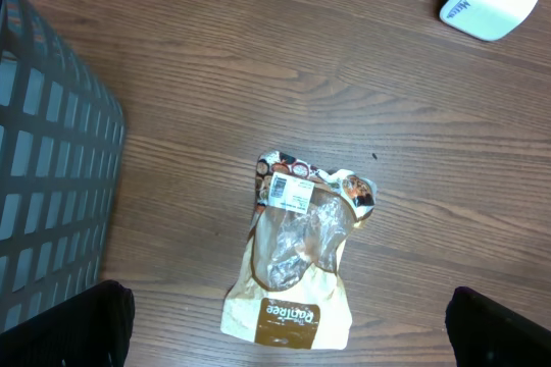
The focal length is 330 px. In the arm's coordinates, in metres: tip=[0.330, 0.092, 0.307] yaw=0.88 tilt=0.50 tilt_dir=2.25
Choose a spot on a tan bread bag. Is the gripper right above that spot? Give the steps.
Tan bread bag: at (287, 309)
Spot straight below the gripper: (260, 222)
Offset right in the image ~ 0.030 m
Offset up in the image ~ -0.098 m
Image right, in the arm's axes = (cos(yaw), sin(yaw)) = (cos(0.88), sin(0.88)) = (0.637, 0.771)
Image up, in the arm's axes = (-sin(yaw), cos(yaw)) = (-0.771, 0.637)
Move = offset right * image right + offset up * image up = 0.030 * (0.637, 0.771) + (-0.098) * (-0.771, 0.637) = (0.095, -0.039) m
Target = tip + move = (0.330, 0.092) + (0.095, -0.039) = (0.425, 0.053) m
Length of the move = sqrt(0.095**2 + (-0.039)**2) = 0.103 m
Lined up (within 0.02 m)? 0.103 >= 0.02, so no
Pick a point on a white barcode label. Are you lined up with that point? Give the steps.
White barcode label: at (291, 189)
Spot straight below the gripper: (260, 222)
Offset right in the image ~ 0.035 m
Offset up in the image ~ 0.038 m
Image right, in the arm's axes = (cos(yaw), sin(yaw)) = (cos(0.88), sin(0.88)) = (0.637, 0.771)
Image up, in the arm's axes = (-sin(yaw), cos(yaw)) = (-0.771, 0.637)
Move = offset right * image right + offset up * image up = 0.035 * (0.637, 0.771) + 0.038 * (-0.771, 0.637) = (-0.007, 0.051) m
Target = tip + move = (0.330, 0.092) + (-0.007, 0.051) = (0.323, 0.143) m
Length of the move = sqrt((-0.007)**2 + 0.051**2) = 0.051 m
Lined up (within 0.02 m)? 0.051 >= 0.02, so no
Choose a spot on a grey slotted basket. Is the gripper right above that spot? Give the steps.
Grey slotted basket: at (42, 121)
Spot straight below the gripper: (260, 222)
Offset right in the image ~ -0.141 m
Offset up in the image ~ 0.075 m
Image right, in the arm's axes = (cos(yaw), sin(yaw)) = (cos(0.88), sin(0.88)) = (0.637, 0.771)
Image up, in the arm's axes = (-sin(yaw), cos(yaw)) = (-0.771, 0.637)
Move = offset right * image right + offset up * image up = -0.141 * (0.637, 0.771) + 0.075 * (-0.771, 0.637) = (-0.148, -0.061) m
Target = tip + move = (0.330, 0.092) + (-0.148, -0.061) = (0.182, 0.031) m
Length of the move = sqrt((-0.148)**2 + (-0.061)**2) = 0.160 m
Lined up (within 0.02 m)? 0.160 >= 0.02, so no
